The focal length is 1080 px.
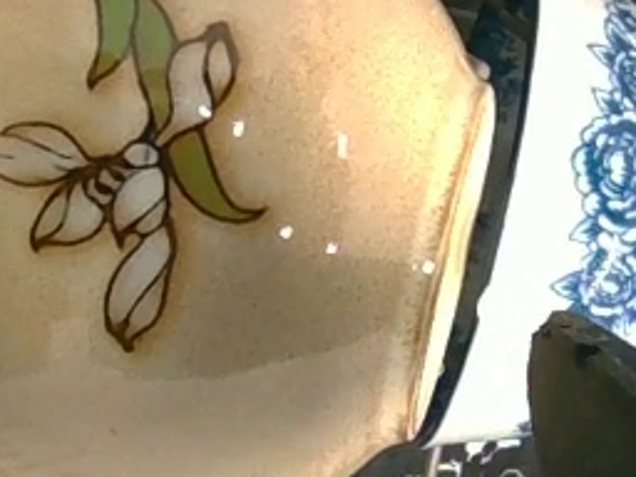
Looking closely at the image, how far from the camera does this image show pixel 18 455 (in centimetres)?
14.4

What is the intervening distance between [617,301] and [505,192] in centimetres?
3.1

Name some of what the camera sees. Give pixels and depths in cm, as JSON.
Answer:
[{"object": "tan bowl", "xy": [202, 182], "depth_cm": 13.7}]

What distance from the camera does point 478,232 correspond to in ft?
0.651

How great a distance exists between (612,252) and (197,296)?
9.4cm

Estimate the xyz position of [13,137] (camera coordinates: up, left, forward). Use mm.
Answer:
(13, 39, 134)

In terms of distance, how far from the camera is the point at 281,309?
0.466 feet

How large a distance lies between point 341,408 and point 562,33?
96 millimetres

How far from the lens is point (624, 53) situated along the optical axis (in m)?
0.212

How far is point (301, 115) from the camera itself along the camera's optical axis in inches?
5.56

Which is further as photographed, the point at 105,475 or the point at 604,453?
the point at 105,475

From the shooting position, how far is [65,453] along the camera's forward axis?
14.4cm

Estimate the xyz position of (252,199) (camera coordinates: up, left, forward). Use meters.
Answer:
(0.005, 0.009, 0.139)

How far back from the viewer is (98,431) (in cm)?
14.3

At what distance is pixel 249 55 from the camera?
0.458 ft
